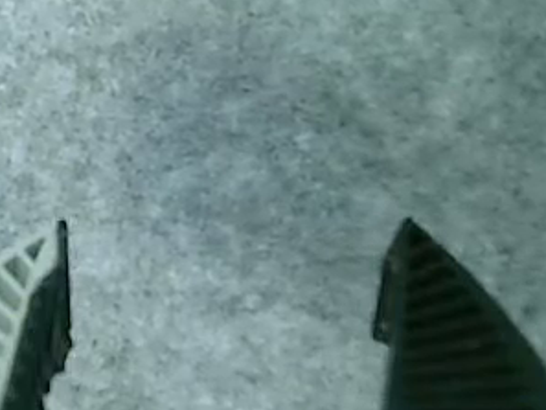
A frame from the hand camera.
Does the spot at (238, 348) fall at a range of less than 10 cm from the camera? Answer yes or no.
No
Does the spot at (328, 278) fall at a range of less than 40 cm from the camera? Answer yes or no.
Yes
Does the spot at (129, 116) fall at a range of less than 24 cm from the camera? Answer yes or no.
Yes
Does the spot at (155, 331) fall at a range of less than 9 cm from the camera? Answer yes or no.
No
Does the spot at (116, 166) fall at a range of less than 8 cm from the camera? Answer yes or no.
No
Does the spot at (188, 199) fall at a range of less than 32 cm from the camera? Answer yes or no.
Yes
